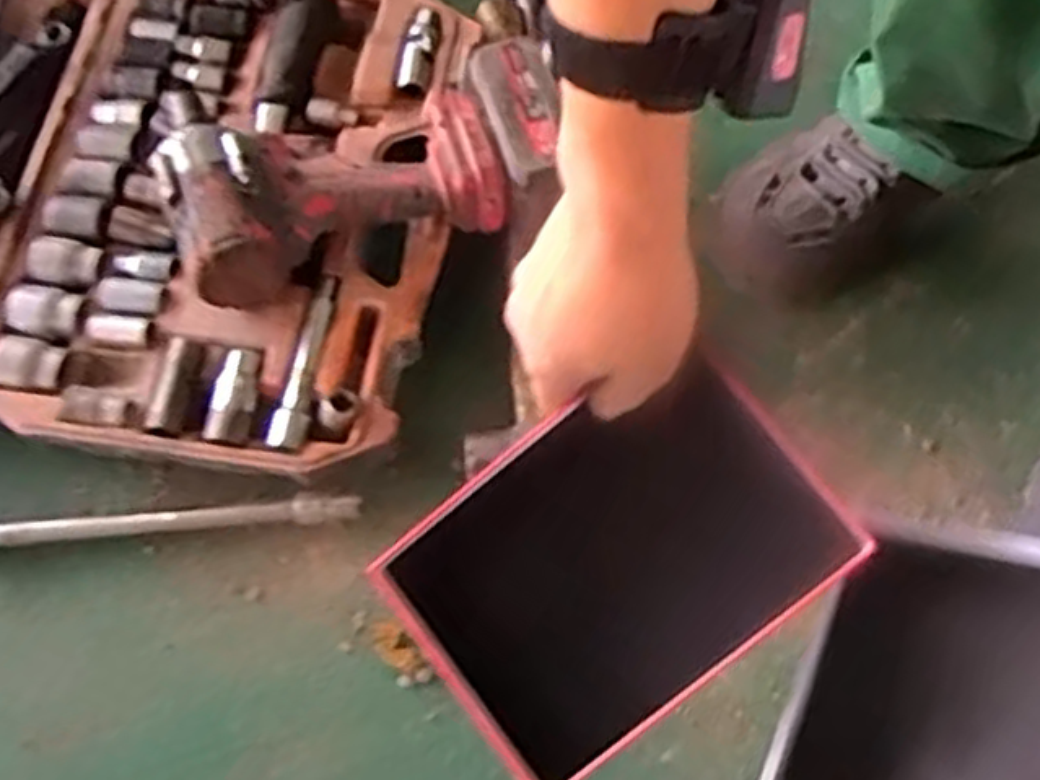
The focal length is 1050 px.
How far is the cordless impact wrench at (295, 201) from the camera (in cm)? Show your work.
Opposite edges: (170, 224), (559, 118)
Actual span parallel to the image plane: about 26.5 cm
Apparent span = sqrt((559 - 170)^2 + (224 - 118)^2) = 403 px
Distance from the camera = focal length * actual span / apparent span = 1050 * 26.5 / 403 = 69.0 cm
